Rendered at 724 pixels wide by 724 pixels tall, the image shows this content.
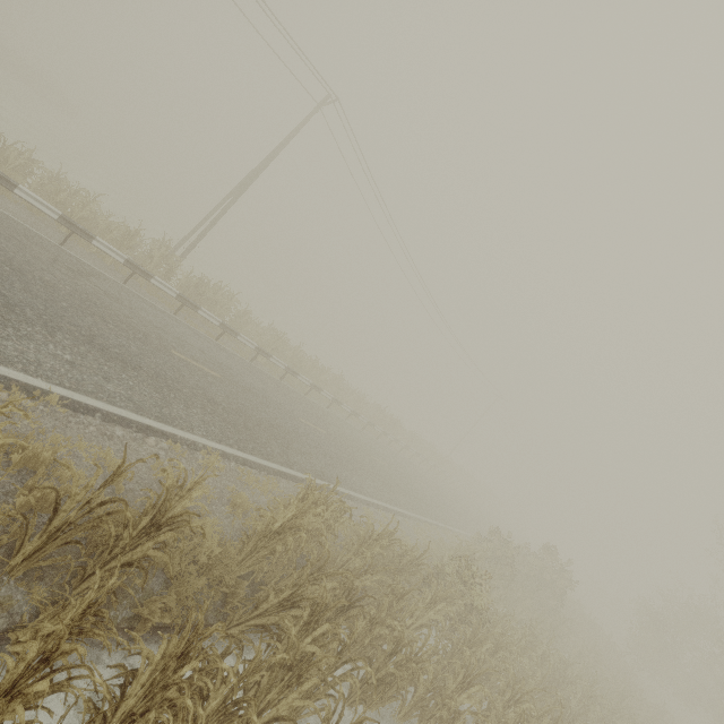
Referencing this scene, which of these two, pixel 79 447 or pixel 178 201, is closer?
pixel 79 447

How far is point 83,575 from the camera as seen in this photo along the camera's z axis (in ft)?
13.1

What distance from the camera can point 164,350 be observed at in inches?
400

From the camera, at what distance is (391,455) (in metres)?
24.3

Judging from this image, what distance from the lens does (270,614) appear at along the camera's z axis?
199 inches

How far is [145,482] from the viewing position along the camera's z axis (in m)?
6.14

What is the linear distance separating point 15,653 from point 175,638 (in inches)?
62.6

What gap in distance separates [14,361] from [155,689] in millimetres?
5367

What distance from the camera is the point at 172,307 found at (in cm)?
1445

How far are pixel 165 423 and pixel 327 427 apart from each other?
393 inches

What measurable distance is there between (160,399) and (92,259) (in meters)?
7.65

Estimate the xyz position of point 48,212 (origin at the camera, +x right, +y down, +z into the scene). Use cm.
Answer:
(-904, -432, 1042)

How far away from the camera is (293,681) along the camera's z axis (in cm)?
407

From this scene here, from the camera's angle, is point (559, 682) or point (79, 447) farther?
point (559, 682)

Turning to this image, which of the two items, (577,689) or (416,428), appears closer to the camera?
(577,689)

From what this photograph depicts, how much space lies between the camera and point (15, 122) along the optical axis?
74.3ft

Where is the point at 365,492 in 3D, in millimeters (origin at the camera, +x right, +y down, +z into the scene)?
(153, 5062, 14023)

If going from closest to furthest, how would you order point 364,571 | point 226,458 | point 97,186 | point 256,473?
point 364,571, point 226,458, point 256,473, point 97,186

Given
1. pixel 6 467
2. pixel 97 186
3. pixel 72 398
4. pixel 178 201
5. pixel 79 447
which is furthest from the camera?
pixel 178 201

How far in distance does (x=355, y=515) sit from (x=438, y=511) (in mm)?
10971

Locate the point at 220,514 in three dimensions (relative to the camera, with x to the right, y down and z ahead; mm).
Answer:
(-2718, 2913, 6930)

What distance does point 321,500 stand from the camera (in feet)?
22.5

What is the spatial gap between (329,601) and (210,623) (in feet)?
5.65
